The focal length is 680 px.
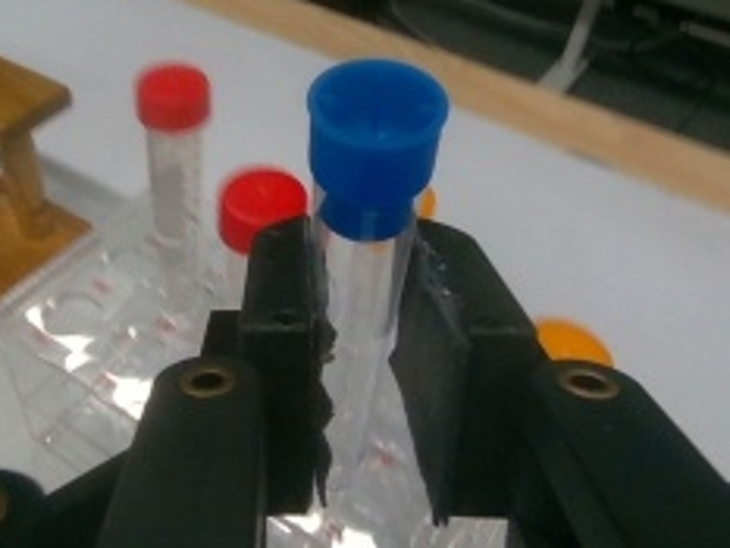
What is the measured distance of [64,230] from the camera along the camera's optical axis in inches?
11.31

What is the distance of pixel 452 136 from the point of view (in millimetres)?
405

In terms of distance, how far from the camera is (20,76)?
242 millimetres

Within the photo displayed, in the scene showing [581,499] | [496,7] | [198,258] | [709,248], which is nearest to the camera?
[581,499]

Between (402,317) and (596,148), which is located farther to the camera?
(596,148)

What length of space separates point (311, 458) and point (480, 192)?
30.5 cm

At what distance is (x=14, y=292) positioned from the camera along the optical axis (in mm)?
191

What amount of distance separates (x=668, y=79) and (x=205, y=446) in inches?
78.74

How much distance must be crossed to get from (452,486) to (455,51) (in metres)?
1.809

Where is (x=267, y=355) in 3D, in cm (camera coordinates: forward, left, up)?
(7.6, 1.1, -0.9)

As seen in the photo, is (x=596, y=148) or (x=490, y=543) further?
(x=596, y=148)

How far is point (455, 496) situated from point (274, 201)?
8.7 cm

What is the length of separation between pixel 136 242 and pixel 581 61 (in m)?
1.759

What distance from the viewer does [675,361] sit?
0.310 metres

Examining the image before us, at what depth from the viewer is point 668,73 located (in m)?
1.847

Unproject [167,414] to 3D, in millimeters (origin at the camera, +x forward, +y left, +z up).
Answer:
(64, 19, -13)

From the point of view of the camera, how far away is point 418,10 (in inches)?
75.11

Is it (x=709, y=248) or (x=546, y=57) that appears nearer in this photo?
(x=709, y=248)

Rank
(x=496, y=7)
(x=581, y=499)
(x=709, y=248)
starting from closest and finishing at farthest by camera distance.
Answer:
(x=581, y=499)
(x=709, y=248)
(x=496, y=7)

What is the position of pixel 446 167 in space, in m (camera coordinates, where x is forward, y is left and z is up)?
(0.384, -0.044, 0.060)

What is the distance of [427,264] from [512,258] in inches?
10.15

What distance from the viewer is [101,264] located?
0.673 feet

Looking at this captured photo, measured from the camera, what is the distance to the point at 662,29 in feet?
6.365
